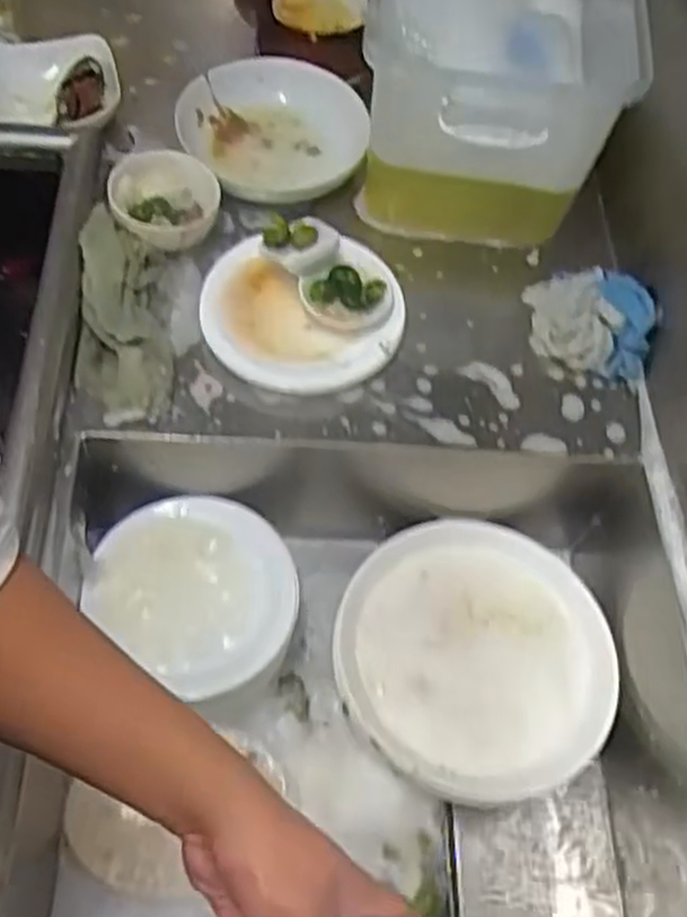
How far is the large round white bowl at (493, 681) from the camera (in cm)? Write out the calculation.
Edge pixels: (333, 662), (618, 662)
Physical size ≈ 26.6 cm
Apparent size = 618 - 333 = 285 px
Focal length ≈ 880 px
Depth = focal length · physical size / apparent size = 880 · 26.6 / 285 = 82.1 cm
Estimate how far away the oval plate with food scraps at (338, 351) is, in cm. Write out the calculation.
Edge pixels: (198, 314), (406, 314)
Physical size ≈ 19.8 cm
Apparent size = 406 - 198 = 208 px
Depth = focal length · physical size / apparent size = 880 · 19.8 / 208 = 83.8 cm
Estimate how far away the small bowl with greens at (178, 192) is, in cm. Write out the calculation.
Edge pixels: (106, 197), (221, 197)
Physical size ≈ 11.4 cm
Apparent size = 221 - 106 = 115 px
Depth = focal length · physical size / apparent size = 880 · 11.4 / 115 = 87.2 cm
